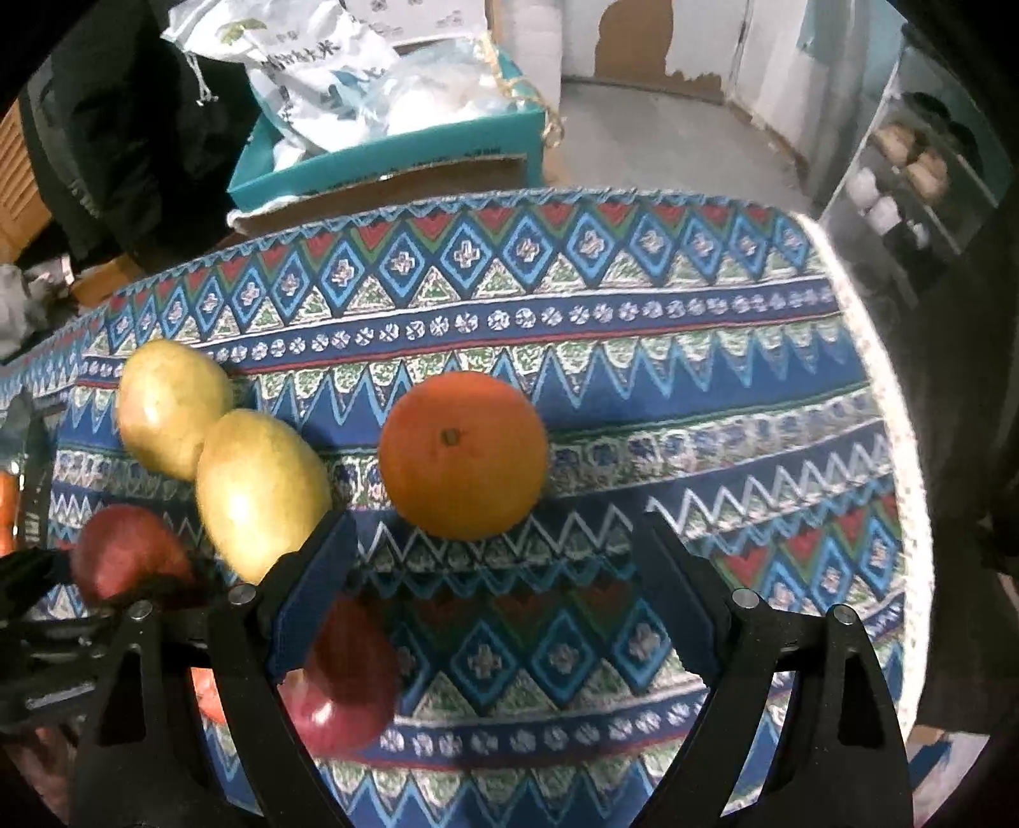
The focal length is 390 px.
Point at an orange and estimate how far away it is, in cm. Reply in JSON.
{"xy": [462, 446], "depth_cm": 12.9}
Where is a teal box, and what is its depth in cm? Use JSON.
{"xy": [511, 133], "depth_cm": 32.9}
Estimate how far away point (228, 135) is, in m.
0.357
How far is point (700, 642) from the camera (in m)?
0.063
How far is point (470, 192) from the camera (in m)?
0.394
